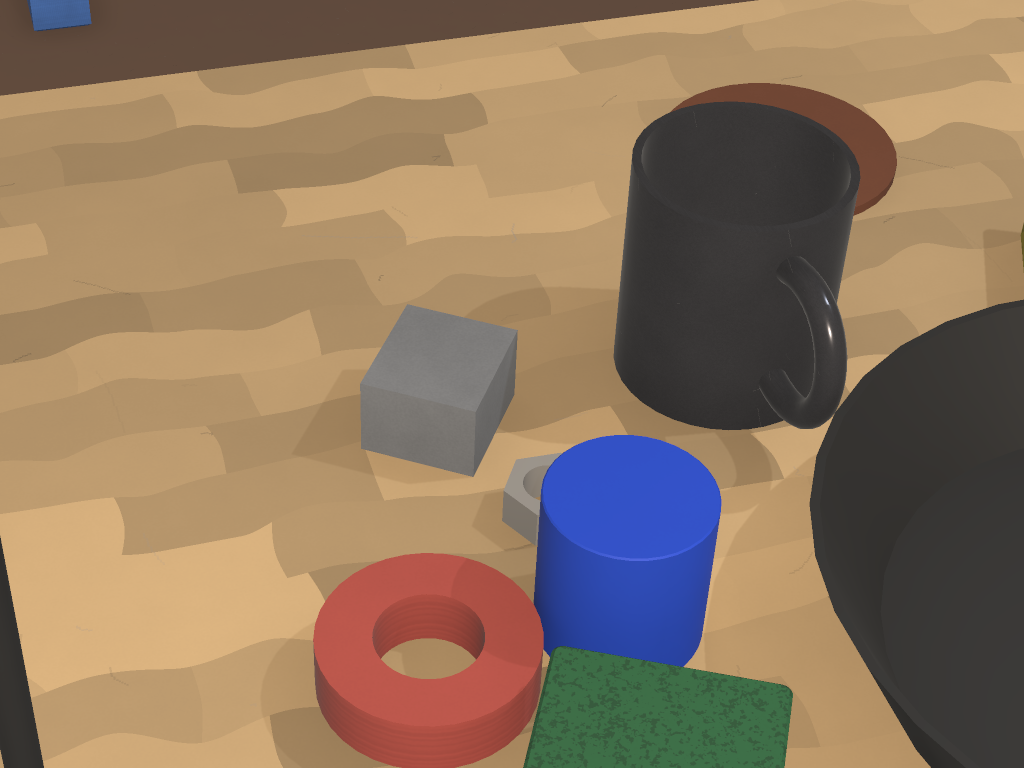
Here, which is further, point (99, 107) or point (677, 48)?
point (677, 48)

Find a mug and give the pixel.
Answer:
(736,283)

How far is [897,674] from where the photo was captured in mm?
568

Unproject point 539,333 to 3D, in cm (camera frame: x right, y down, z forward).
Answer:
(1.0, -1.8, 68.6)

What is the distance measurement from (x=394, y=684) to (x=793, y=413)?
0.164 metres

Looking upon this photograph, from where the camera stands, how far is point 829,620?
1.930 ft

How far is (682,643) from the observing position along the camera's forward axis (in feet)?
1.847

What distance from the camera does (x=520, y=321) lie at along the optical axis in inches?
27.20

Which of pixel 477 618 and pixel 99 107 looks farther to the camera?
pixel 99 107

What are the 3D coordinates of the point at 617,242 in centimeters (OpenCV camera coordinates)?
(3.9, -5.3, 72.9)

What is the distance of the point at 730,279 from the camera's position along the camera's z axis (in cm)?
61.0

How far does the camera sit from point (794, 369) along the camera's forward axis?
2.107 feet

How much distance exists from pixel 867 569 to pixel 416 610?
136 millimetres

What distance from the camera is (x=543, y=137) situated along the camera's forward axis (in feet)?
2.558

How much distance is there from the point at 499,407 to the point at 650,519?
0.113 m

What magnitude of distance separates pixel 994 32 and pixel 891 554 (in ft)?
1.111

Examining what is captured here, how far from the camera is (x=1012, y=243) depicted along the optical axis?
73.8 cm

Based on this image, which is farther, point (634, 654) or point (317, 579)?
point (317, 579)
